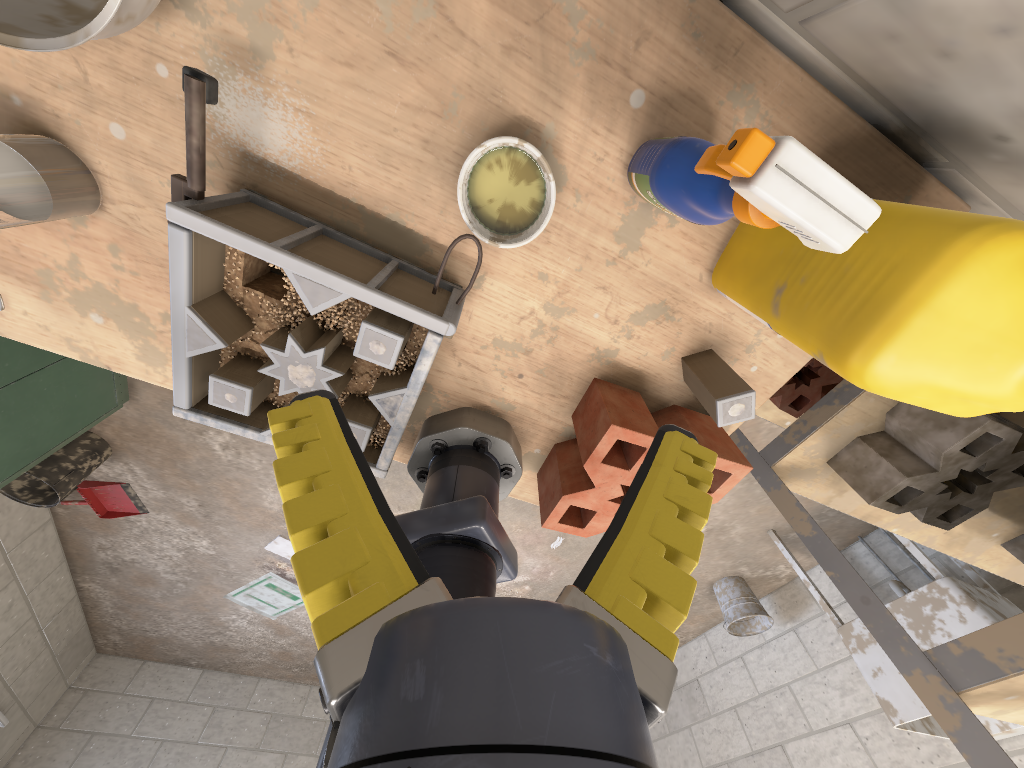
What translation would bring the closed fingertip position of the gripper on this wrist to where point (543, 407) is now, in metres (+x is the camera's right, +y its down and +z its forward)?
(0.049, 0.015, 0.394)

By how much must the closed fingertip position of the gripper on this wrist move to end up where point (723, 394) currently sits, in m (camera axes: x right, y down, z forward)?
(0.235, -0.007, 0.273)

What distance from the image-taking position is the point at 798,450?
0.678 m

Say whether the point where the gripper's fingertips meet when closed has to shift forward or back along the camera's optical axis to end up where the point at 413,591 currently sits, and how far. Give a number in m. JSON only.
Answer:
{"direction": "back", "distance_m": 0.056}

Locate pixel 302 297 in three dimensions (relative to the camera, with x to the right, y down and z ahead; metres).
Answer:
(-0.184, -0.076, 0.316)

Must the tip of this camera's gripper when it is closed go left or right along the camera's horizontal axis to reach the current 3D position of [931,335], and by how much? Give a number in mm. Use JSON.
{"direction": "right", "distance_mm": 255}

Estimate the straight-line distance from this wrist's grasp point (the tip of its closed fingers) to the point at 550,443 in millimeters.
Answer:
443

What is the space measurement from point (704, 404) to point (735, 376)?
0.047 meters

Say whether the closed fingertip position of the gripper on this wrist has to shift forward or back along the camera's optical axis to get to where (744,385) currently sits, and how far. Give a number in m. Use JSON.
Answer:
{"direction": "forward", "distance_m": 0.273}

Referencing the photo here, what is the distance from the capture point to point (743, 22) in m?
0.299

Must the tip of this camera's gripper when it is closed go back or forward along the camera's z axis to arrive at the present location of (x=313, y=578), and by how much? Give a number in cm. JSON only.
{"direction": "back", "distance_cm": 5.5}

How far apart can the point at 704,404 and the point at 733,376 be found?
0.149ft

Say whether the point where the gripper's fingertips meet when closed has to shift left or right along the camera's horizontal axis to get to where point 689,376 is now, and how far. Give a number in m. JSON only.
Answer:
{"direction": "right", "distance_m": 0.230}

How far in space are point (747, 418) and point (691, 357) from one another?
0.329 feet

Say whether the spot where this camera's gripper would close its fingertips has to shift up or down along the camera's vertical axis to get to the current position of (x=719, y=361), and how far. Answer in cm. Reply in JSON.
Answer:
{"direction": "up", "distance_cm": 4.6}

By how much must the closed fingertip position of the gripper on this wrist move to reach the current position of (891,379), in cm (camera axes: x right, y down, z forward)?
(25.0, -2.2, 11.3)

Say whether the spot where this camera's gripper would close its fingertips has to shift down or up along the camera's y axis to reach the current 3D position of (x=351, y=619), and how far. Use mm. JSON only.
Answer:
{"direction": "down", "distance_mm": 21}

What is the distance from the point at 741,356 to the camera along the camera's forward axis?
472mm

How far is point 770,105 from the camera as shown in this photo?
1.080 ft

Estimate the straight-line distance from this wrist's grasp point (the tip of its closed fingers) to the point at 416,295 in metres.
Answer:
0.279
